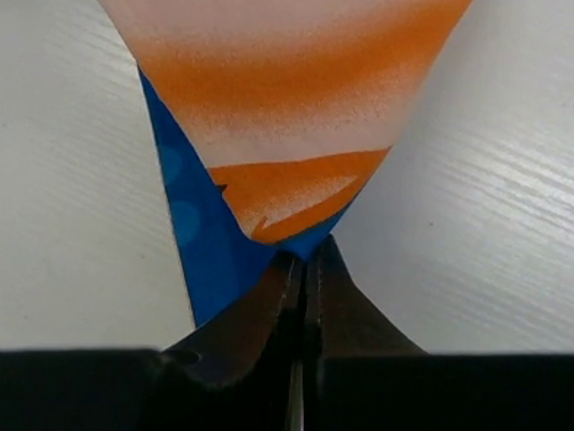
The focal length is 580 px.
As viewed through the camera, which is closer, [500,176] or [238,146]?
[238,146]

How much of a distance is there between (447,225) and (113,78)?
0.139 metres

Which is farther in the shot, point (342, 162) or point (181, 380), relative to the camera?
point (342, 162)

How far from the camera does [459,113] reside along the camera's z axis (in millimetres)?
205

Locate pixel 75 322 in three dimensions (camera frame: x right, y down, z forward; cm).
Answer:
(-8.2, 4.1, 23.6)

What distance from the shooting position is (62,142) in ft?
0.759

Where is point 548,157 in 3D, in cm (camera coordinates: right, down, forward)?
(9.4, -2.1, 20.0)

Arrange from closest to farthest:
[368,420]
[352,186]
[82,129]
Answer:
[368,420], [352,186], [82,129]

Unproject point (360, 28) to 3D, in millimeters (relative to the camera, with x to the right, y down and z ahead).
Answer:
(22, -57, 172)

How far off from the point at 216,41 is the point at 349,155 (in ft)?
0.181

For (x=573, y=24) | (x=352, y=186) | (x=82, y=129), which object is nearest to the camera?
(x=352, y=186)

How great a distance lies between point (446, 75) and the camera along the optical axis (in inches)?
8.05

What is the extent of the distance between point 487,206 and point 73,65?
16.7 centimetres

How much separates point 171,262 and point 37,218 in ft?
0.190

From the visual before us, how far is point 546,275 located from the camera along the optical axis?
203mm

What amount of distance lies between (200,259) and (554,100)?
14.2 cm

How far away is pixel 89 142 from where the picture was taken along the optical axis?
0.229 meters

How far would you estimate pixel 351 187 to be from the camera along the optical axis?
16.3cm

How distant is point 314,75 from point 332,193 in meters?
0.037

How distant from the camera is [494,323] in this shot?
207 mm

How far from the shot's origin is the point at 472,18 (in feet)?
0.661

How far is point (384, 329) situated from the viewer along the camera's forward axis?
0.088 metres

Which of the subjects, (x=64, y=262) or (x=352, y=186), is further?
(x=64, y=262)
